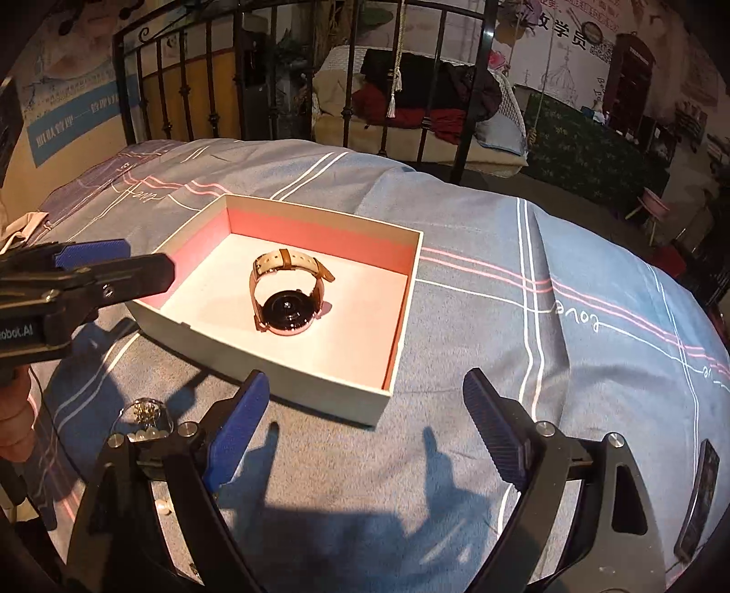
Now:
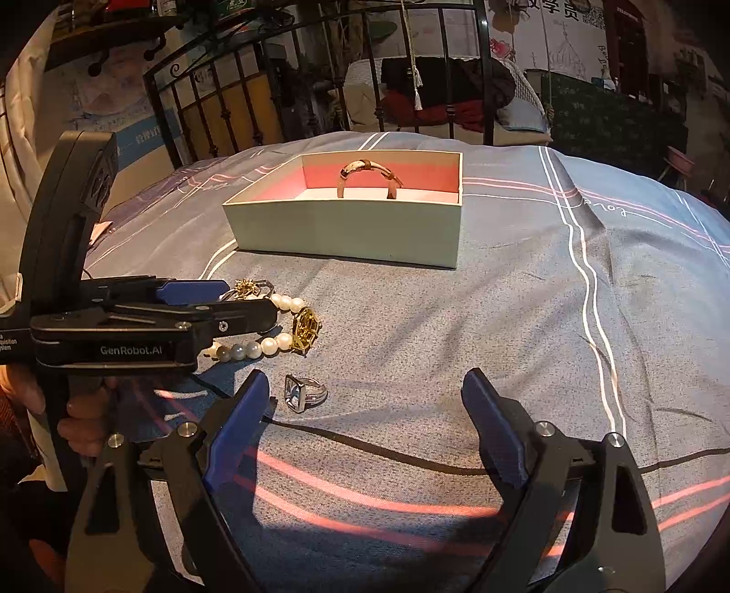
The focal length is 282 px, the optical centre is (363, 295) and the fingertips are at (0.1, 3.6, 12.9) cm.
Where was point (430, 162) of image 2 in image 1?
[378, 234]
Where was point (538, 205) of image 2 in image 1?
[500, 310]
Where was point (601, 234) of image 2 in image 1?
[562, 375]
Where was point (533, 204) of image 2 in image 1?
[495, 307]
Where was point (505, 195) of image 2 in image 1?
[464, 288]
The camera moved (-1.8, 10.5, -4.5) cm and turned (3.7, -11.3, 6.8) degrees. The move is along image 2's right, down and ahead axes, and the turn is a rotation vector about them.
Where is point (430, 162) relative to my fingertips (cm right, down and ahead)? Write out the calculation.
In image 1: (378, 234)
Lens distortion: too large to triangulate
Depth by eye ≈ 27.6 cm
Right of the camera ≈ 7.2 cm
Down from the camera ≈ -14.5 cm
Offset = (right, down, depth) - fingertips = (7.2, -14.5, 27.6) - (0.1, 3.6, 12.9) = (7.1, -18.1, 14.7) cm
Would the fingertips close on that exact spot? no
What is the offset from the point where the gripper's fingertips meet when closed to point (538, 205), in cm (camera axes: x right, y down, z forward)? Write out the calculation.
In image 1: (500, 310)
Lens distortion: too large to triangulate
Depth by eye ≈ 24.5 cm
Right of the camera ≈ 18.4 cm
Down from the camera ≈ -9.5 cm
Offset = (right, down, depth) - fingertips = (18.4, -9.5, 24.5) - (0.1, 3.6, 12.9) = (18.3, -13.1, 11.6) cm
Would the fingertips close on that exact spot? no
